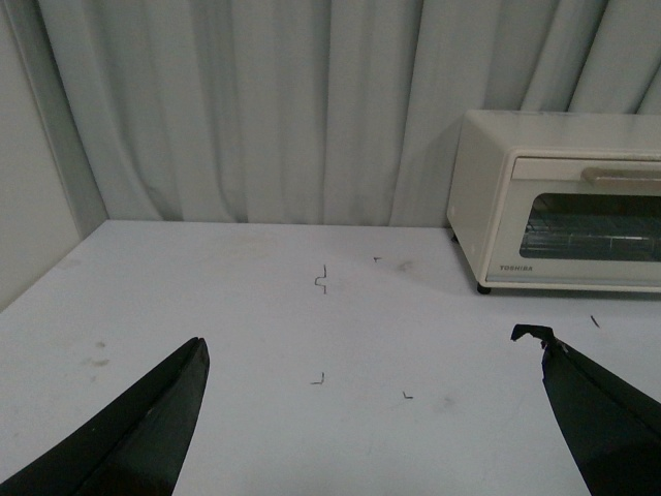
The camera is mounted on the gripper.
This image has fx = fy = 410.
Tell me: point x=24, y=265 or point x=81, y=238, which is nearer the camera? Point x=24, y=265.
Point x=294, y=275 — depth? 60.0 cm.
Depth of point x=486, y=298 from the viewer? 55.8 cm.
